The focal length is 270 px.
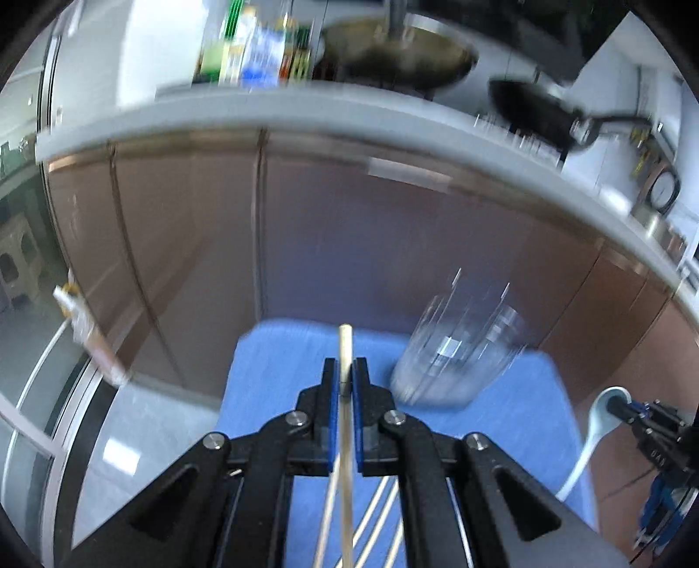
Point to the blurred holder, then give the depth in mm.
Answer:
(458,358), 297 mm

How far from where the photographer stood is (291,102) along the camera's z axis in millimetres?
223

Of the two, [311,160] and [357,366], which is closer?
[357,366]

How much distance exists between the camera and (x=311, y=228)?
330 mm

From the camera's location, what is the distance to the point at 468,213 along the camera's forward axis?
303mm

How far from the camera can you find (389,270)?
0.36m

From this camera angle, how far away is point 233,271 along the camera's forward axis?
376 mm

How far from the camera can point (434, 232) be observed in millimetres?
324

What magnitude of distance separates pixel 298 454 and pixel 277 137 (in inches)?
11.71

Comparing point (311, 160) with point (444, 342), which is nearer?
point (311, 160)

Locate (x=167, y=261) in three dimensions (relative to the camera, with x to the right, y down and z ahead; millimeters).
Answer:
(-290, -53, 364)

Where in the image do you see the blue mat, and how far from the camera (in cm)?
(279,375), 35.1 cm

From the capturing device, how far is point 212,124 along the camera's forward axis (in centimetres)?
23.6

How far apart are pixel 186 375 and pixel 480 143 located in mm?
764

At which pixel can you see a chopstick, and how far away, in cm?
[345, 349], 12.6 cm

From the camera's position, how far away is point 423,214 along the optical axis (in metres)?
0.31

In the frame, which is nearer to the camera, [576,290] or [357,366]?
[357,366]

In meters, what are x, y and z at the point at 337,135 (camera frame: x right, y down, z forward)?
(-0.009, -0.171, 0.253)

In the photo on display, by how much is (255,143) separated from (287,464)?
30.7cm

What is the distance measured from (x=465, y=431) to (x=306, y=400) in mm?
329
